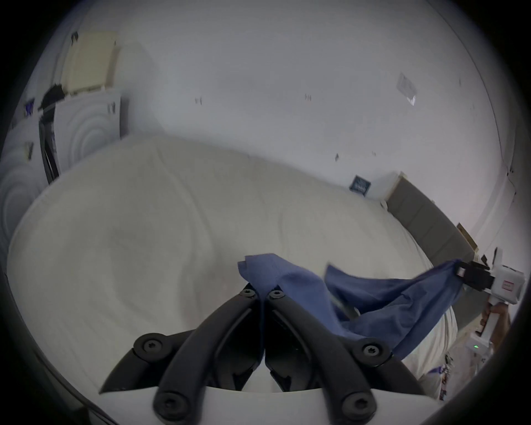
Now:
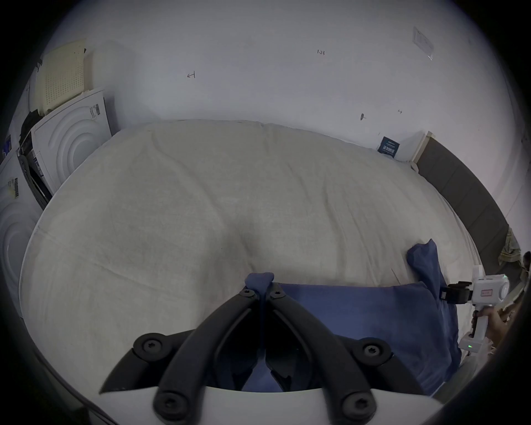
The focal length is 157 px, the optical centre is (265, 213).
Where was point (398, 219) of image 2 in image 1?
[345, 242]
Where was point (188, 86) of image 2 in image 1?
[194, 110]
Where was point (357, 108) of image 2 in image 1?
[333, 150]
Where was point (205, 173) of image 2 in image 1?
[196, 188]
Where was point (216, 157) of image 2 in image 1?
[206, 177]
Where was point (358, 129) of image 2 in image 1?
[332, 168]
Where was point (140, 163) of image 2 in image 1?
[146, 168]
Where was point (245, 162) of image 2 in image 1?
[226, 185]
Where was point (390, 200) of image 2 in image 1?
[342, 227]
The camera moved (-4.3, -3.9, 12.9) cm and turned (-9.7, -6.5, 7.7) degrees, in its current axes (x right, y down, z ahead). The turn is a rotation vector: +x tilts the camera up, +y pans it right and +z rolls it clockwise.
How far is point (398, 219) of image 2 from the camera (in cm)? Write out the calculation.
Match in image 1: (345, 242)
Lens distortion: too large to triangulate
Estimated depth ≈ 35.6 cm
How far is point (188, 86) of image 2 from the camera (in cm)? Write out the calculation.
Match in image 1: (194, 110)
Lens distortion: too large to triangulate
Estimated depth ≈ 59.7 cm
